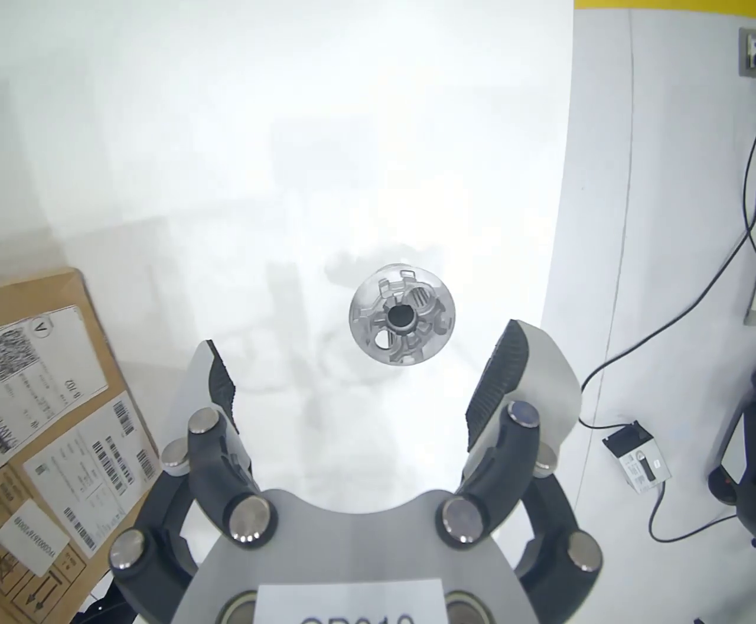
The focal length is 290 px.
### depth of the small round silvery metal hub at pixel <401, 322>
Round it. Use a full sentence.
The small round silvery metal hub at pixel <401, 322> lies at roughly 15 cm from the camera.

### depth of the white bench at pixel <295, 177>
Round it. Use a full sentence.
The white bench at pixel <295, 177> lies at roughly 18 cm from the camera.

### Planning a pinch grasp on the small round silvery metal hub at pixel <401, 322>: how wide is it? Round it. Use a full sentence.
The width of the small round silvery metal hub at pixel <401, 322> is 6 cm.

